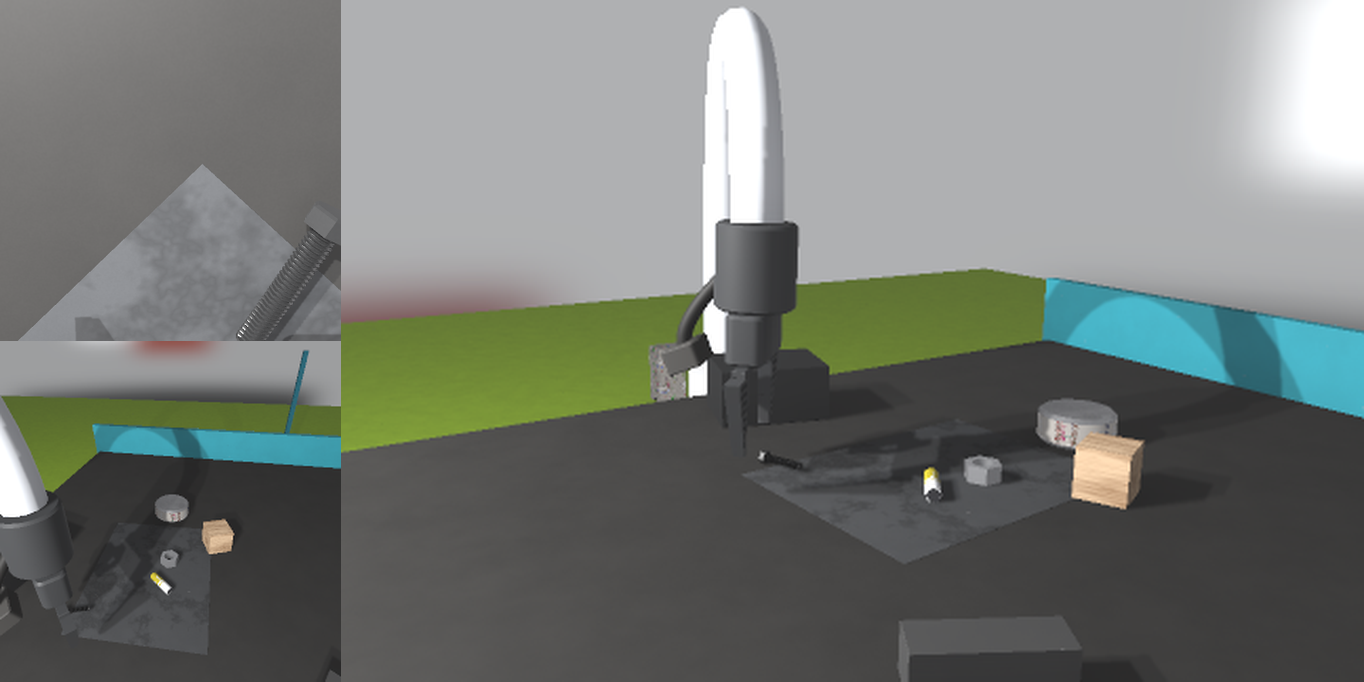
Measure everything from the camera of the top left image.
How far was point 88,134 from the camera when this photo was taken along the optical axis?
4.40 inches

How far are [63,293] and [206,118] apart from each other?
67 millimetres

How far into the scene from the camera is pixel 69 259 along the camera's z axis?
125 millimetres

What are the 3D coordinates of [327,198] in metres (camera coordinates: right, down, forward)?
(0.044, 0.008, 0.125)

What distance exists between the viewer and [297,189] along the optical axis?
0.403 feet

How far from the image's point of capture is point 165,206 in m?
0.121

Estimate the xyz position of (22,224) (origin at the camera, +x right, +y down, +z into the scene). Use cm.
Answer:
(-4.2, 1.5, 11.9)

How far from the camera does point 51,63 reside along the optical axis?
10.4cm

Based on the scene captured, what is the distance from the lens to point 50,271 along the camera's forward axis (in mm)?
126

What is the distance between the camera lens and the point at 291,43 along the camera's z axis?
10.8 cm

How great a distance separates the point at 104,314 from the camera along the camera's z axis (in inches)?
5.21

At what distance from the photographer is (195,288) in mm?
131

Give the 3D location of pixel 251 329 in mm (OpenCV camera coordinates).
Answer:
(24, 46, 129)

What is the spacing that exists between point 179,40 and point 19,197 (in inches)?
2.35
